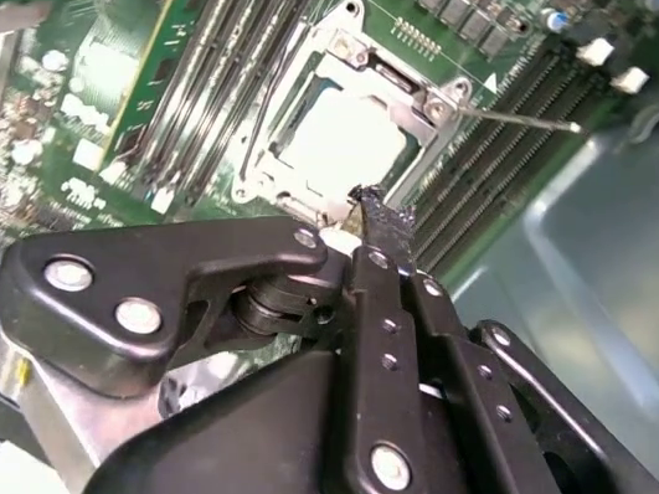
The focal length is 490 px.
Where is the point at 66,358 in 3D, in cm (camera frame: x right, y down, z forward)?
(-3.6, 1.5, 6.7)

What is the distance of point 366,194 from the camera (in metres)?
0.162

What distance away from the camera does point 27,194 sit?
0.774ft

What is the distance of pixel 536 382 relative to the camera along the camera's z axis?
104mm

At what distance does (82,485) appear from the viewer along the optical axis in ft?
0.208

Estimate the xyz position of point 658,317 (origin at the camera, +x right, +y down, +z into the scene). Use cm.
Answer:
(10.5, 2.2, 15.4)

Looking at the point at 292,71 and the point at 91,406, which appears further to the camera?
the point at 292,71

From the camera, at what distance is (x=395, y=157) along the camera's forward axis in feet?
0.717

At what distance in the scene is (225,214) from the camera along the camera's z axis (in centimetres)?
24.1

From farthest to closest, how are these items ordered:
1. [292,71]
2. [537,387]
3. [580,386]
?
[292,71] → [580,386] → [537,387]

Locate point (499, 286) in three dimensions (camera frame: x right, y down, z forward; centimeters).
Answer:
(8.0, 1.8, 23.0)

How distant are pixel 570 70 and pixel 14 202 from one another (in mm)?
260

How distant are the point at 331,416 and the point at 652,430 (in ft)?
0.367

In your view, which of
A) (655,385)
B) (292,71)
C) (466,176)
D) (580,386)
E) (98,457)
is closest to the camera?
(98,457)

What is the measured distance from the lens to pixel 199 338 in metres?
0.097

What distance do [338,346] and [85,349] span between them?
0.148 feet

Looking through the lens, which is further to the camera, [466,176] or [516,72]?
[466,176]

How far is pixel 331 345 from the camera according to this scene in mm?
99

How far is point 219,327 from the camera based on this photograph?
0.105 meters

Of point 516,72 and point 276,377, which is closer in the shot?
point 276,377

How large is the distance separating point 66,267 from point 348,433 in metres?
0.047

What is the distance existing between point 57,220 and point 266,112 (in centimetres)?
11.9
